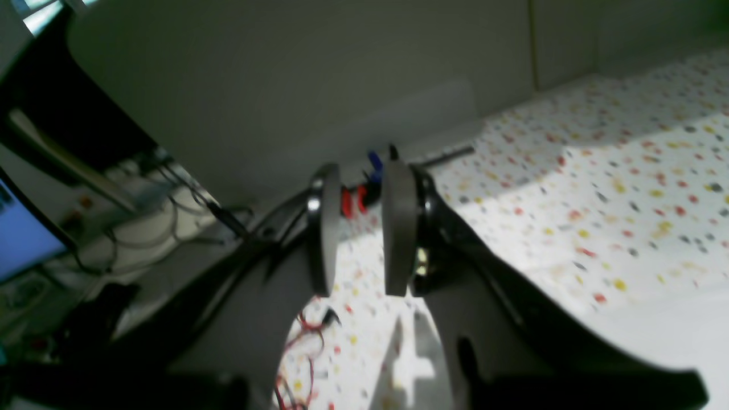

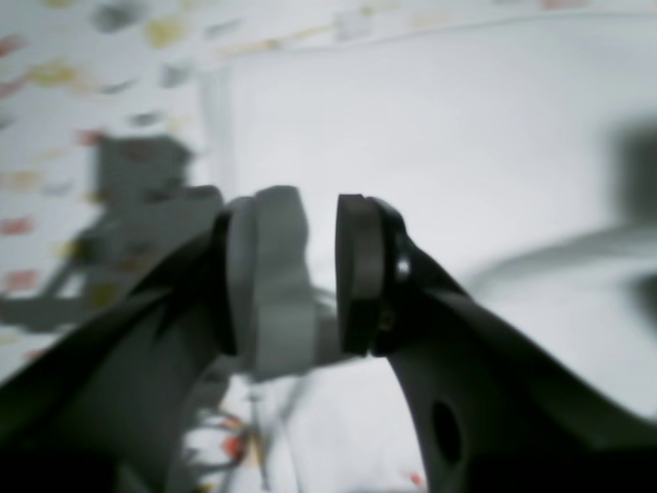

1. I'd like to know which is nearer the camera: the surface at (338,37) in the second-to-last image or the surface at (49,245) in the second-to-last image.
the surface at (338,37) in the second-to-last image
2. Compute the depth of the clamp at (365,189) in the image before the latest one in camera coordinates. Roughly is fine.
0.56 m
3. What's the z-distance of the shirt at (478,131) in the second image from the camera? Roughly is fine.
0.19 m
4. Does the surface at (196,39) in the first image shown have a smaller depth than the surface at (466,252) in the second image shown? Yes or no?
no
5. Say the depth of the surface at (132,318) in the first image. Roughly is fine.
0.62 m
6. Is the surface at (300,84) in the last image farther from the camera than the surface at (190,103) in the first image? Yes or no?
no
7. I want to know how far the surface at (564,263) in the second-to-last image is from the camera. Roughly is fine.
0.35 m
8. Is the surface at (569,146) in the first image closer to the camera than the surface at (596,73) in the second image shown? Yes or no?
no
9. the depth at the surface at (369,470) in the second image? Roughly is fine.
0.19 m
